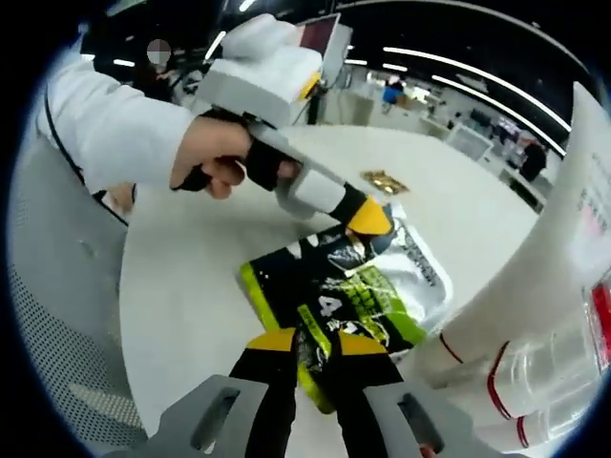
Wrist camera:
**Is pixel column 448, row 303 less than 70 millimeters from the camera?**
no

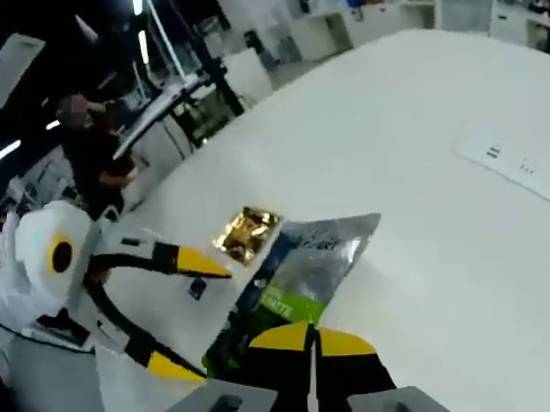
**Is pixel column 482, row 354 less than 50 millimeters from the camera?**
no

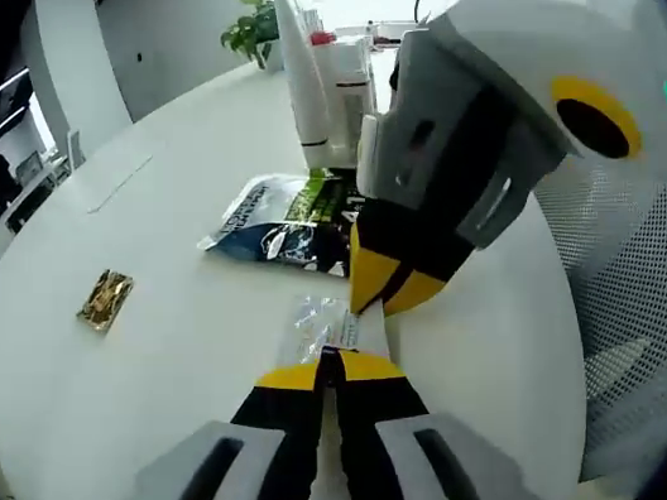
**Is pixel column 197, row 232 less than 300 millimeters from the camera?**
yes

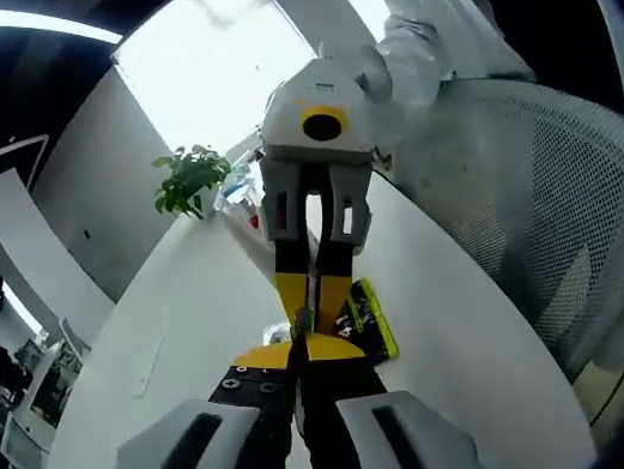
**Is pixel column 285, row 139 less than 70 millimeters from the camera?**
no

